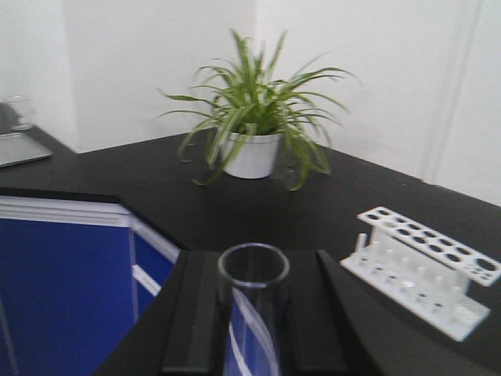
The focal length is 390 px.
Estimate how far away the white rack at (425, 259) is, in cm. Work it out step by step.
Real size ≈ 13.7 cm
Endpoints: (402, 305), (439, 233)
Size in the image = √((439 − 402)² + (305 − 233)²) = 81 px
Distance = focal length × real size / size in the image = 390 × 13.7 / 81 = 66.0 cm
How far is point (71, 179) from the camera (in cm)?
95.0
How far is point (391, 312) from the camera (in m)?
0.607
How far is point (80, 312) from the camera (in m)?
1.080
